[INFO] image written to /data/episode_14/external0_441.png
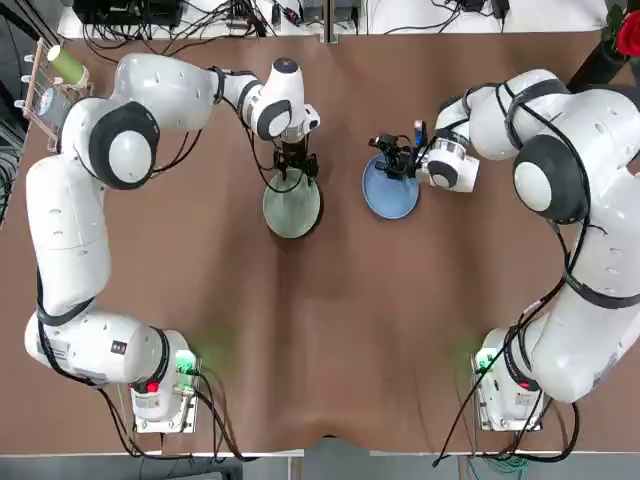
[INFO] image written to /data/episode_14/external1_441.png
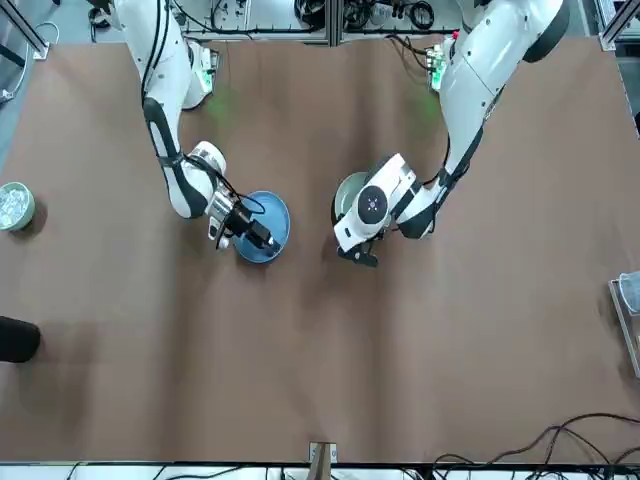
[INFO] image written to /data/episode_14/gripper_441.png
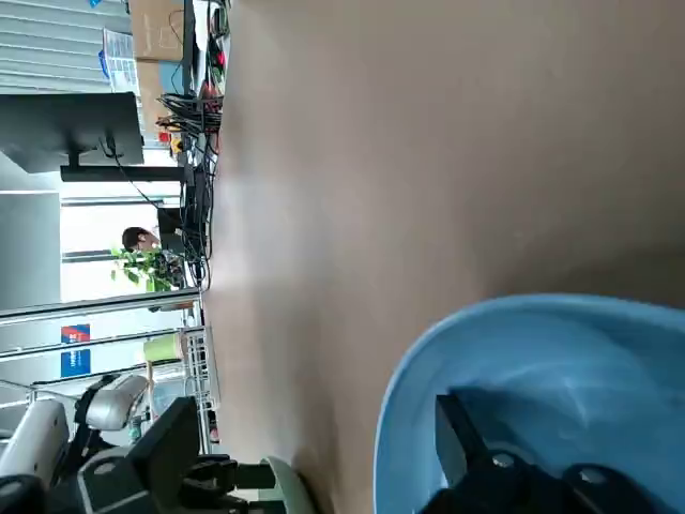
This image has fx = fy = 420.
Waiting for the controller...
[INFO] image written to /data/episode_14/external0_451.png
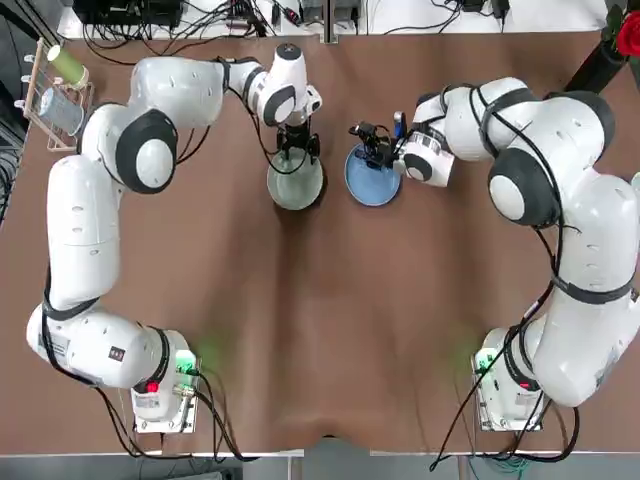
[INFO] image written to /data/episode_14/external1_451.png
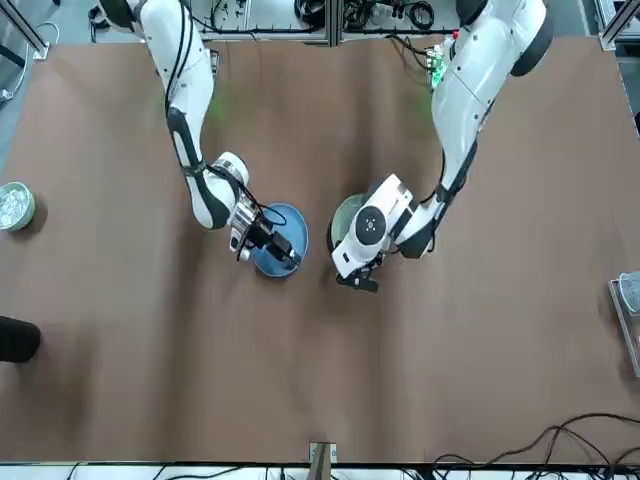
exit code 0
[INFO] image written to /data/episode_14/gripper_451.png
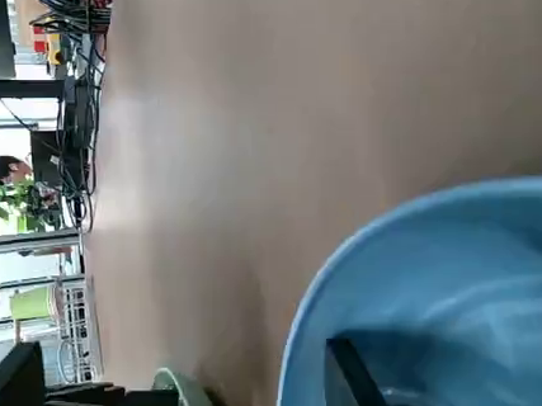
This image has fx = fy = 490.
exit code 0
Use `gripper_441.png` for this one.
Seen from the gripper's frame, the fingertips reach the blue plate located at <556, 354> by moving 7 cm to the right, 3 cm up and 4 cm back.
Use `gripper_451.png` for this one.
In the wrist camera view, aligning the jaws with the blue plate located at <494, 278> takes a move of 7 cm to the right and 4 cm up.
